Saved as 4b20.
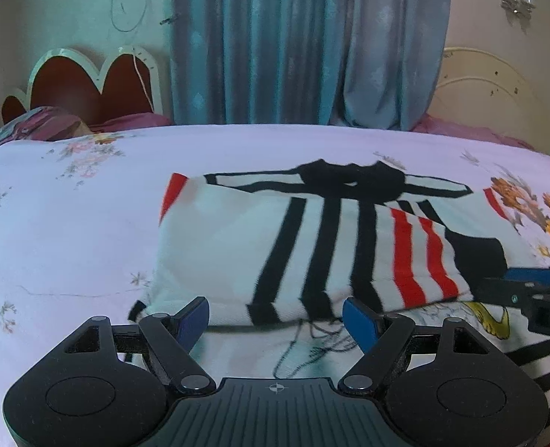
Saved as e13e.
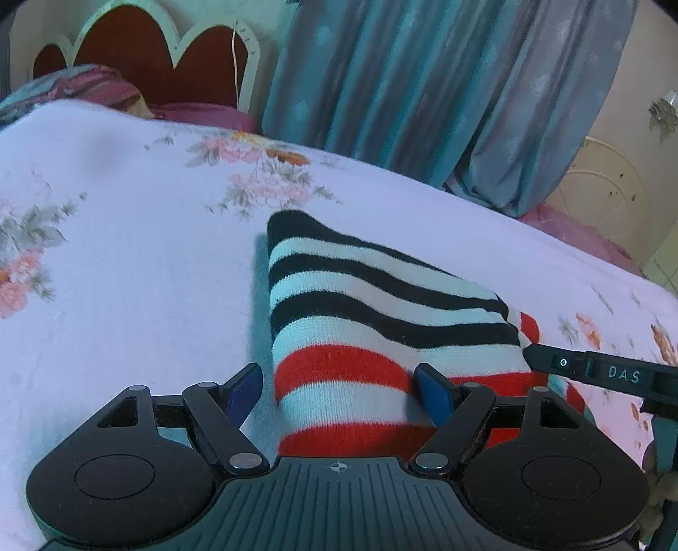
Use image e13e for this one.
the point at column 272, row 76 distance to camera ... 109.0 cm
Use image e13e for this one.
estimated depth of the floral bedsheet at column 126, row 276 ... 18.0 cm
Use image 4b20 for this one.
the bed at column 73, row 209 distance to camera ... 28.2 cm
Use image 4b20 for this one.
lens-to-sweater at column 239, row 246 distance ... 23.6 cm
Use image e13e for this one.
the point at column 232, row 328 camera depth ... 18.5 cm
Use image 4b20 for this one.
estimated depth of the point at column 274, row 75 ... 132.0 cm
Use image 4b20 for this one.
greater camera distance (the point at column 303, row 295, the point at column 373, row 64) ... the point at column 373, row 64
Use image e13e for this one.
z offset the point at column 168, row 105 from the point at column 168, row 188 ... 82.8 cm
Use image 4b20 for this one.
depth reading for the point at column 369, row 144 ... 44.8 cm
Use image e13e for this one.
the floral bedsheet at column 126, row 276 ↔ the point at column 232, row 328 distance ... 8.5 cm
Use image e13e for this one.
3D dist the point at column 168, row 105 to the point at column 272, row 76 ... 48.3 cm
